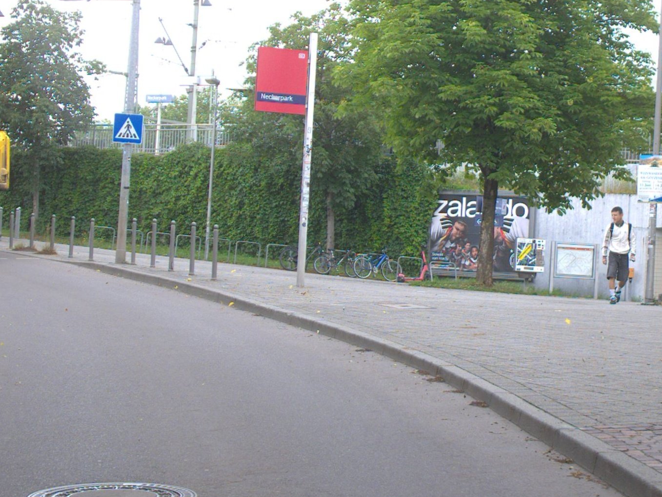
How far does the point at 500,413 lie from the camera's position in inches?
486

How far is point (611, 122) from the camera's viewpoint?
122 ft

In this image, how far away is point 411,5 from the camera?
130 ft

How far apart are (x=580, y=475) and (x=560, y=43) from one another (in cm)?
2919

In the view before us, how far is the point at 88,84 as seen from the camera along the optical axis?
61.8m

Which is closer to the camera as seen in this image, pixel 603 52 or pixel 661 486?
pixel 661 486

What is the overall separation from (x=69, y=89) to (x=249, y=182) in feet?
25.0

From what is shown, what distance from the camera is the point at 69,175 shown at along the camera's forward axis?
64065 millimetres

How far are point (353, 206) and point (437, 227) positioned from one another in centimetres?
294

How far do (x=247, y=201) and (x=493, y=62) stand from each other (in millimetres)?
24760

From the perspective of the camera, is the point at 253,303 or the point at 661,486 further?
the point at 253,303

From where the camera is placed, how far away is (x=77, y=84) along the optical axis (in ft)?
201

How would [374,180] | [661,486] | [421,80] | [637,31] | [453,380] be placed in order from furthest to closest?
[374,180] > [637,31] > [421,80] > [453,380] > [661,486]

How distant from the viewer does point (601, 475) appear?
944 cm

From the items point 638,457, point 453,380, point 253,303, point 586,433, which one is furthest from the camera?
point 253,303

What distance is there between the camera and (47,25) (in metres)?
60.7

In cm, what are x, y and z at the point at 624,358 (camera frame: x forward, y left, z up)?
(1551, -273, -102)

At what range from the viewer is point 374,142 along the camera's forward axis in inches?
2216

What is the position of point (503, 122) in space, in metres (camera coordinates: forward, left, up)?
(37.47, -3.88, 2.81)

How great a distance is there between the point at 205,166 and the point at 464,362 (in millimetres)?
46561

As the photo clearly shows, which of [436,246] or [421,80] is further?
[436,246]

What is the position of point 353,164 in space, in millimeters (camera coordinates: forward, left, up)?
(54822, -747, 2730)

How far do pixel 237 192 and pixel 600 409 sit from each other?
48917mm
